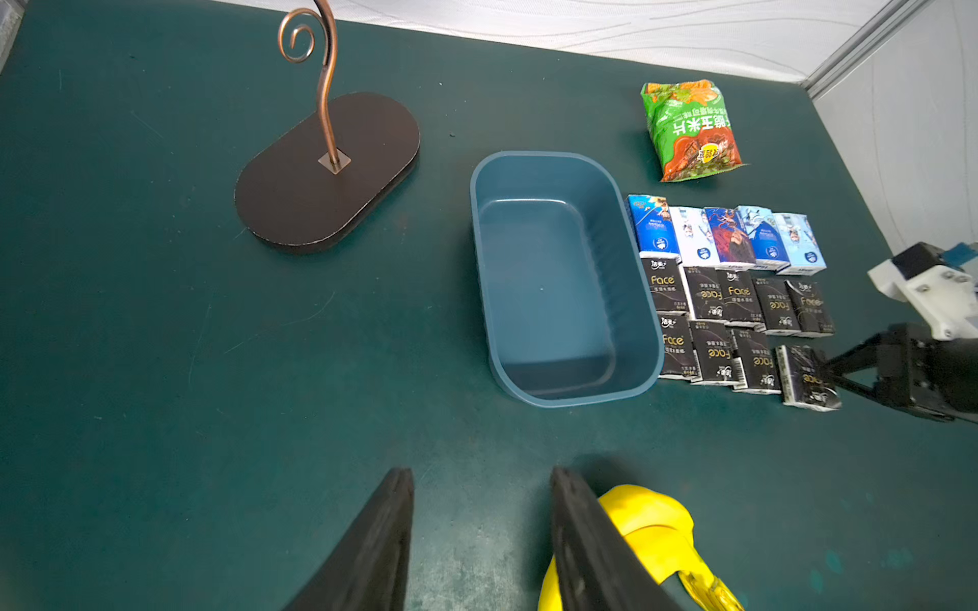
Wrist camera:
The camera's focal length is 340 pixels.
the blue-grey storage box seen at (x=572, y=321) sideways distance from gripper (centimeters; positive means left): -9.4
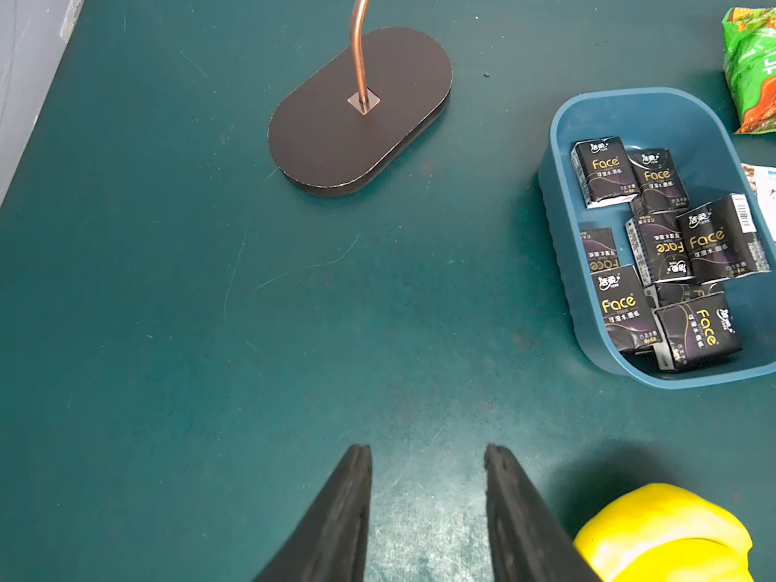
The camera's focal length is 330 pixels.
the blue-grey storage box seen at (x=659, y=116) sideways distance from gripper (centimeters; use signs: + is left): -21.1
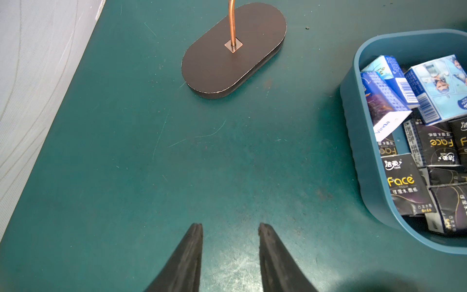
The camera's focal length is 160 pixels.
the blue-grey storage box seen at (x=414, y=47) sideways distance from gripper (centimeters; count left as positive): -25.1
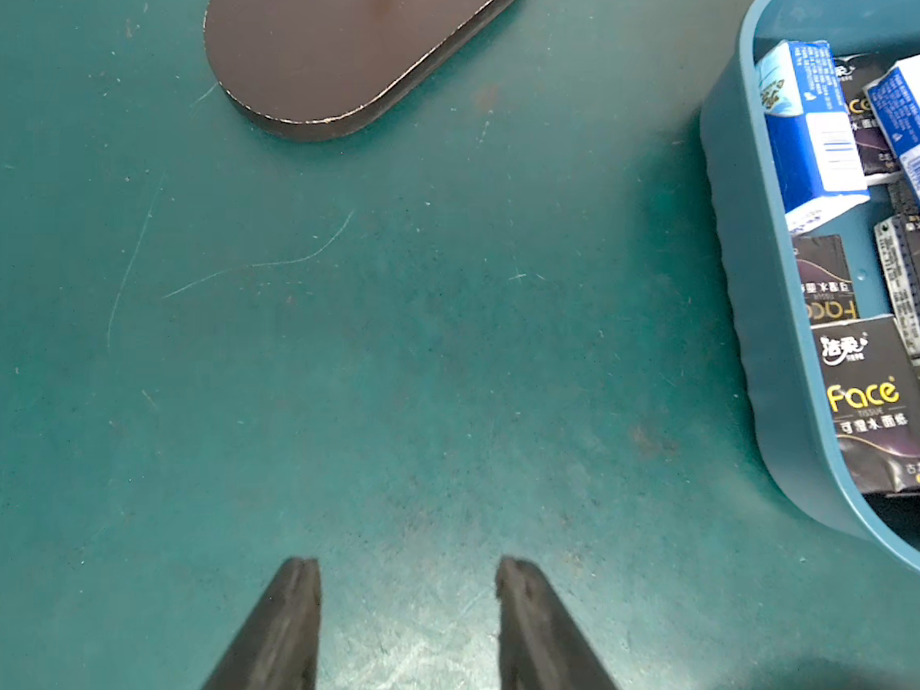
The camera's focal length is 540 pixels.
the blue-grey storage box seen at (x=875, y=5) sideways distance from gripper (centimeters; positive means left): -22.1
